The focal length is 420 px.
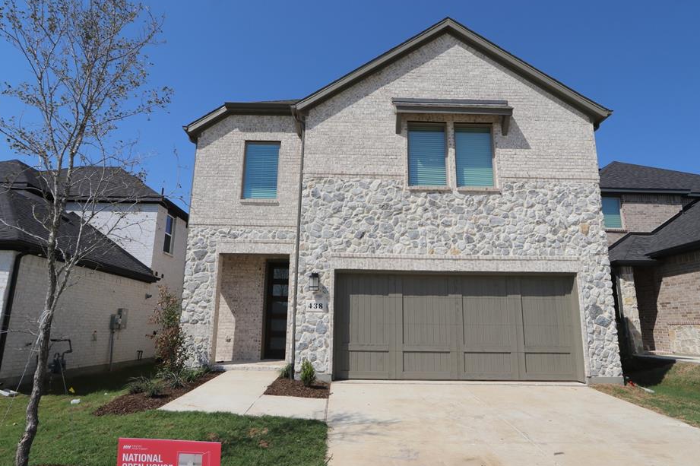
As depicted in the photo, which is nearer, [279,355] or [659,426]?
[659,426]

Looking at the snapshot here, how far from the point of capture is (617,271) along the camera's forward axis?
46.0 feet

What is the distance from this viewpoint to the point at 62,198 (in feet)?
15.2

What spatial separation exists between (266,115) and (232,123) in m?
0.97

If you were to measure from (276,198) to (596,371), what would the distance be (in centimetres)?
877

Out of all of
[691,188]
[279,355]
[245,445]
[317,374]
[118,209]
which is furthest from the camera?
[691,188]

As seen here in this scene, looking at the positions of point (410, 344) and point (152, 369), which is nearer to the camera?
point (410, 344)

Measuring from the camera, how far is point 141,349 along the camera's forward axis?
1542 centimetres

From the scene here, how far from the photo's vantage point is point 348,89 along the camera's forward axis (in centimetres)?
1093

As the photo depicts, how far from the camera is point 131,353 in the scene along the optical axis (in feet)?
48.3

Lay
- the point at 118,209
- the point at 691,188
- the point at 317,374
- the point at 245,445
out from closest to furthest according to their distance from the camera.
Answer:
the point at 245,445
the point at 118,209
the point at 317,374
the point at 691,188

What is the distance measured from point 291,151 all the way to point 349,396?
22.0 feet

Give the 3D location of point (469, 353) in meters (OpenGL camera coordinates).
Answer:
(2.76, -2.79, -9.80)

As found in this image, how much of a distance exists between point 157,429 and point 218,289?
5.42 metres

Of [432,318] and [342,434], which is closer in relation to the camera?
[342,434]

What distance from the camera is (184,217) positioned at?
1792cm

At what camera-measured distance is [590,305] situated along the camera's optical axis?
9.77 m

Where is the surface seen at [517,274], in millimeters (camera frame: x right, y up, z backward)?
(3967, -970, -10039)

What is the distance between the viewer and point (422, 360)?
978 centimetres

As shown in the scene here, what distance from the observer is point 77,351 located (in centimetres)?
1180

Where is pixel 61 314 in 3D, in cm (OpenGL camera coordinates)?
(-750, -211, -1112)

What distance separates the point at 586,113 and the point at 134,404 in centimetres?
1183

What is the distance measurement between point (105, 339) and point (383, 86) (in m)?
11.2
